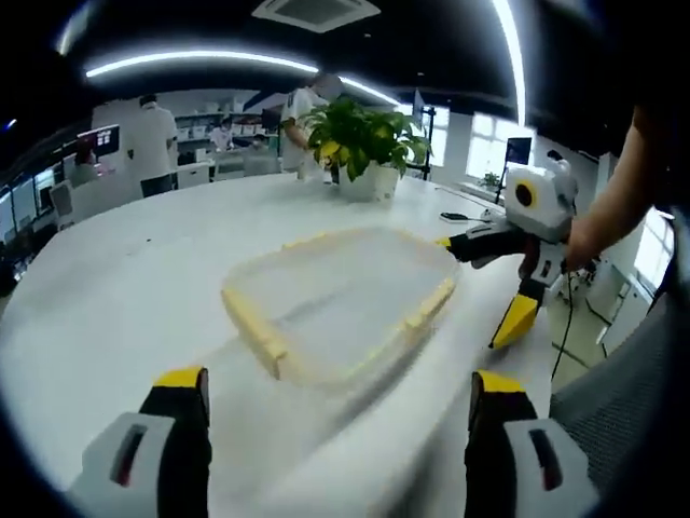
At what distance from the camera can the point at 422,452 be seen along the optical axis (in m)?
0.10

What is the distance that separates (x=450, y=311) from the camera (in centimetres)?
23.7

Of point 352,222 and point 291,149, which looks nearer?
point 352,222

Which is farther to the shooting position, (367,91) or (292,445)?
(367,91)

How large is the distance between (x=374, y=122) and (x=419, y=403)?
2.043ft

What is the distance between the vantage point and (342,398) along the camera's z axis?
0.14 m

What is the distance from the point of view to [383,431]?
0.12 m

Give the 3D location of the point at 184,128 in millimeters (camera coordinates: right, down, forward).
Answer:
(-3466, -3058, 3422)

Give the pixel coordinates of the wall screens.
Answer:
[94, 139]

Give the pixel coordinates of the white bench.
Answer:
(128, 292)

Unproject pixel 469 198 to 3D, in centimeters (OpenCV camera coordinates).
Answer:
(78.7, -42.9, 120.1)

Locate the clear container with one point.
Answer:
(339,297)

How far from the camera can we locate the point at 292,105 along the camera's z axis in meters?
1.22

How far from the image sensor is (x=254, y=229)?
0.39 metres

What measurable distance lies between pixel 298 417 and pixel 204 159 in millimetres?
5431

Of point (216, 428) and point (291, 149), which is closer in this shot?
point (216, 428)

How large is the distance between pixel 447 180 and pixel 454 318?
567.4cm

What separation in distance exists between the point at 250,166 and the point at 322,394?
300.4 cm

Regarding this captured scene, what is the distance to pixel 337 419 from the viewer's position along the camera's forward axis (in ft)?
0.41

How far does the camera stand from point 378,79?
3868 millimetres
